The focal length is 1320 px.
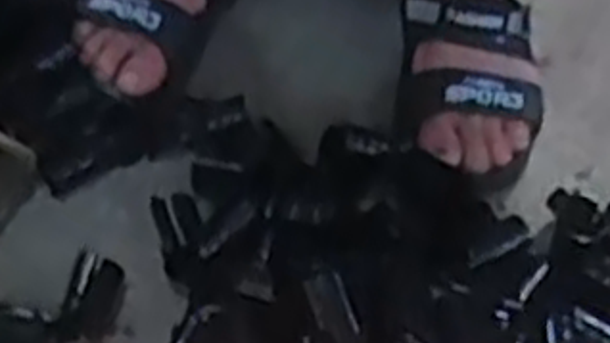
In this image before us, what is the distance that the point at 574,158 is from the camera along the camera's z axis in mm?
1016

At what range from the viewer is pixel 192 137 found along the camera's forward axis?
3.217 ft

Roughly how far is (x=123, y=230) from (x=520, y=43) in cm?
33.0

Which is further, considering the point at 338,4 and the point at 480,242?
the point at 338,4

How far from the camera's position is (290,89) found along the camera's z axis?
101.2 centimetres

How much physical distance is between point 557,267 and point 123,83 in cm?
35.3

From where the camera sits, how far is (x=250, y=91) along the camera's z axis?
1.000m

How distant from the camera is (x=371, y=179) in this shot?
0.916 metres

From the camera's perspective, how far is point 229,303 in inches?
35.21

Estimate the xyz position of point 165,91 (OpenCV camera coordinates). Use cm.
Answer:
(-10.4, -6.0, 99.8)

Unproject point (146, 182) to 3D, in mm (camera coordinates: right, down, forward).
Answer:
(-115, 9, 967)

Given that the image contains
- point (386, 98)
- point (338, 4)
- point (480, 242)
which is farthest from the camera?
point (338, 4)

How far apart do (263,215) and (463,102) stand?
17.6 cm

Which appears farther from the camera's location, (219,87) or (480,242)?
(219,87)

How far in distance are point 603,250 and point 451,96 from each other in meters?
0.158

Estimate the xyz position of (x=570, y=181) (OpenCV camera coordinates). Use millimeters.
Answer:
(203, 7, 1010)

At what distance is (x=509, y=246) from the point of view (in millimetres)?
881

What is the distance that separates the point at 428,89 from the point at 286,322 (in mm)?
205

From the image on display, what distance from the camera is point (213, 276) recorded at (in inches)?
35.32

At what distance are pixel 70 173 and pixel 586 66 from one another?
42.2 centimetres

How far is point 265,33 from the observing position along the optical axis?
1.046 meters

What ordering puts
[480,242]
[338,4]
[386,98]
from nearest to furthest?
[480,242] → [386,98] → [338,4]

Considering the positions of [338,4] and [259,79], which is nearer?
[259,79]
